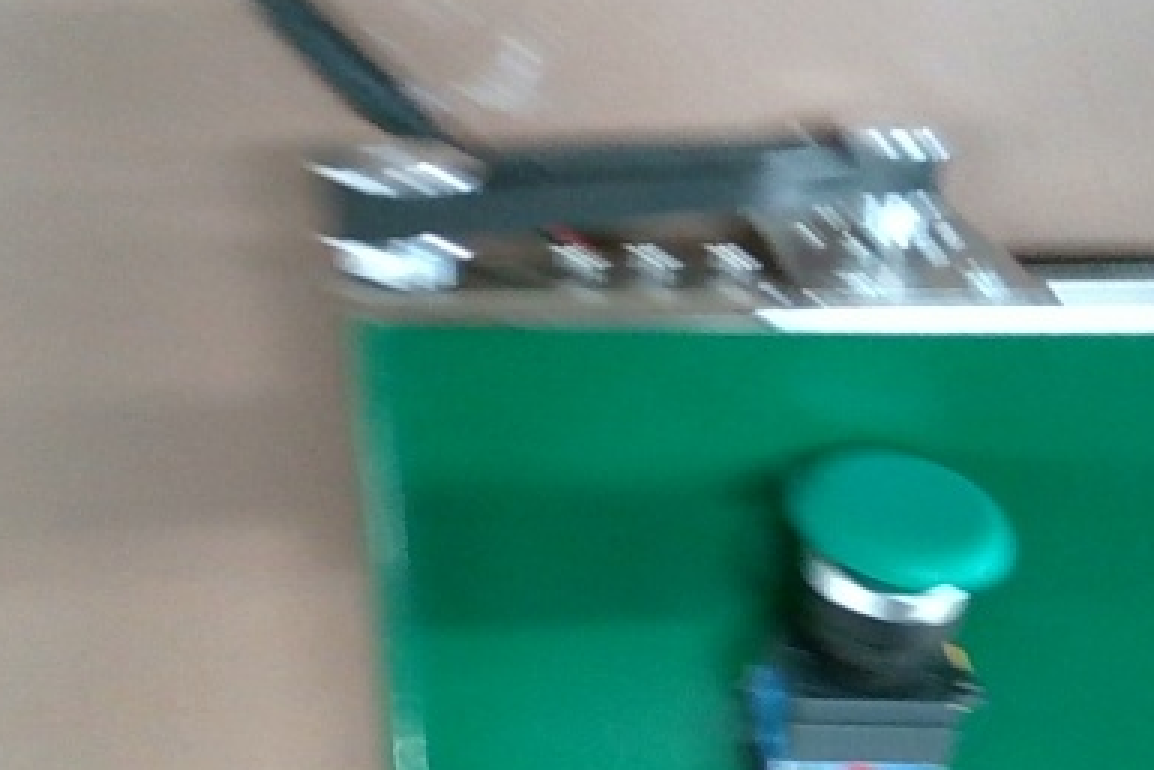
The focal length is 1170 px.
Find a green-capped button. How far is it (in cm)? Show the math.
Location: (909, 525)
Edges: (787, 500), (1013, 545)
Size in pixels = sqrt((1013 - 787)^2 + (545 - 500)^2) = 230 px
True size: about 4.3 cm
Distance = focal length * true size / size in pixels = 1170 * 4.3 / 230 = 21.9 cm
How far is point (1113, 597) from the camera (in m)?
0.243
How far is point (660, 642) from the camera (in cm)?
24.6
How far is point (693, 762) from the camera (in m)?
0.257
